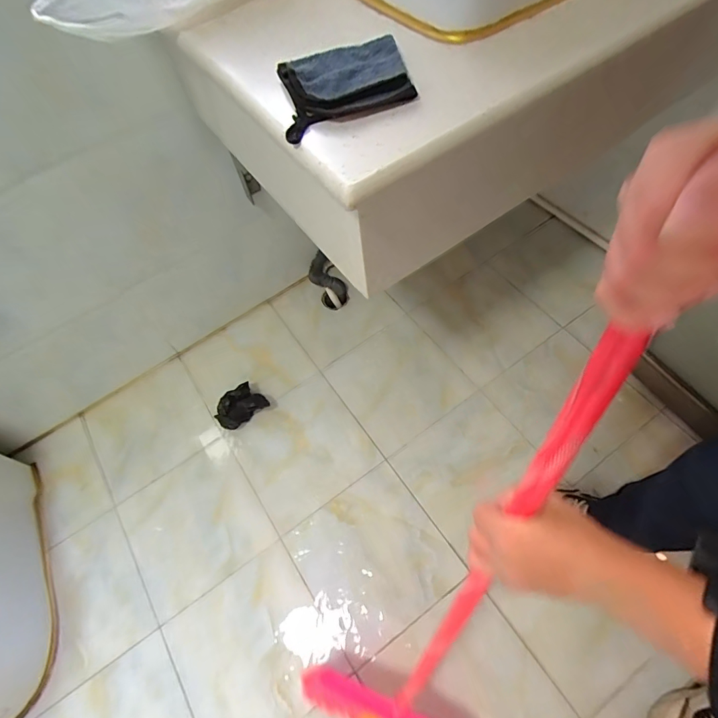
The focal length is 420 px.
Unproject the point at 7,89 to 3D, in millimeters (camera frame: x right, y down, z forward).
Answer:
(-443, -339, 527)

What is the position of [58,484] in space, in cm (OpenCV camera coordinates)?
(-72.8, 30.3, 101.5)

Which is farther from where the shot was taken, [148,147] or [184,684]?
[184,684]

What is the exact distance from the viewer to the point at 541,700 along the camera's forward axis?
0.776 m

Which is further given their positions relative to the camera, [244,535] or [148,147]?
[244,535]

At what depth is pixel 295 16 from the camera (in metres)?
0.530

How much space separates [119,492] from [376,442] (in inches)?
25.28

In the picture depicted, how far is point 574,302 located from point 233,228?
92.5 centimetres

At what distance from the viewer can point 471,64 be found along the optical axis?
0.436 m

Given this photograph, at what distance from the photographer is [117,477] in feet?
3.419

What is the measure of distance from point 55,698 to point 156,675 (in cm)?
19.9

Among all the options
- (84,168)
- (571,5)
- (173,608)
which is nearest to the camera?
(571,5)

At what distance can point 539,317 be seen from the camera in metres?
1.159

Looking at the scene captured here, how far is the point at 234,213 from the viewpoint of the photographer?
38.53 inches

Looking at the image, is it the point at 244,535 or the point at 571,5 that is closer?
the point at 571,5

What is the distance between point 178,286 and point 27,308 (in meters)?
0.310

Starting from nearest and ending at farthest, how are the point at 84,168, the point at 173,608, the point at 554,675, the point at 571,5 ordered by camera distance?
the point at 571,5 < the point at 84,168 < the point at 554,675 < the point at 173,608

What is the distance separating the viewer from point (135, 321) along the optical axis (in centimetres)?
102.8

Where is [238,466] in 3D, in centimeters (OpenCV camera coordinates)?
(-28.8, 25.6, 100.2)

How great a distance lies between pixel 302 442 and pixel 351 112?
79.0 cm

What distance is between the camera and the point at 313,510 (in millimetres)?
966

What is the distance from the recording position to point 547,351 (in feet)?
3.534

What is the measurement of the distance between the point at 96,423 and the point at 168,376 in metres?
0.202
